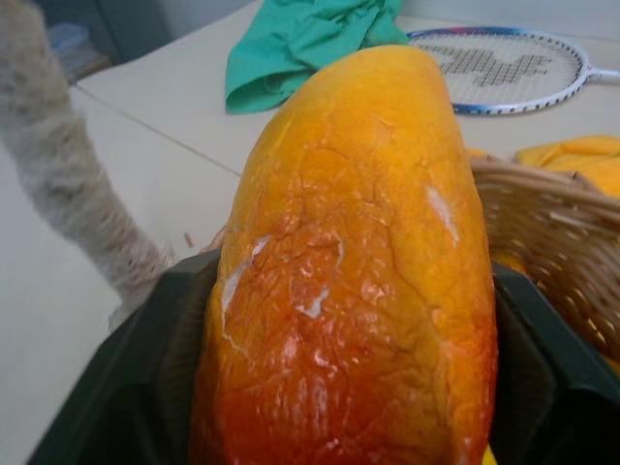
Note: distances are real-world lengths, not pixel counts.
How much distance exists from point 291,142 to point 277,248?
21 mm

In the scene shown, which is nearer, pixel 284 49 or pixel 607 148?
pixel 607 148

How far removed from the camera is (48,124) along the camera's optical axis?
0.258ft

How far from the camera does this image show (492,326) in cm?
6.3

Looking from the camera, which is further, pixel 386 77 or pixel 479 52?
pixel 479 52

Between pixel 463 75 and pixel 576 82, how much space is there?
0.109 meters

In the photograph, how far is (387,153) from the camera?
67 millimetres

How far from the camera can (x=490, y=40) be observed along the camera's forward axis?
466 mm

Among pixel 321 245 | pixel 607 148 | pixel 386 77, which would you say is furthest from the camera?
pixel 607 148

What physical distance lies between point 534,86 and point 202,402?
438mm

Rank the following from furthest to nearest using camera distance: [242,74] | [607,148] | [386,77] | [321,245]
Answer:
1. [242,74]
2. [607,148]
3. [386,77]
4. [321,245]

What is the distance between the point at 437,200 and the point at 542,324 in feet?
0.085

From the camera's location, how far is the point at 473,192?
0.070 meters

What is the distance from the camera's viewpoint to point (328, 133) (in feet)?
0.228

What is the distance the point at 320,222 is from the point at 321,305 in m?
0.014

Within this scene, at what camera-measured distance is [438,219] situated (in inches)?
2.45

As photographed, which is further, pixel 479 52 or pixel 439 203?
pixel 479 52

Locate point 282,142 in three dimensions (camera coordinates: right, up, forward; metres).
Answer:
(-0.004, 0.017, 0.073)

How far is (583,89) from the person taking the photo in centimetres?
36.0

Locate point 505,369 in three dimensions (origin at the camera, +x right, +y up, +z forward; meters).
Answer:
(0.034, -0.024, 0.064)

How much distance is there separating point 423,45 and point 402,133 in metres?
0.480

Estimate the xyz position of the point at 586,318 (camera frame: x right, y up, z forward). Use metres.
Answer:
(0.137, -0.042, 0.182)

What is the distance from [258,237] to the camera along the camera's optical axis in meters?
0.065
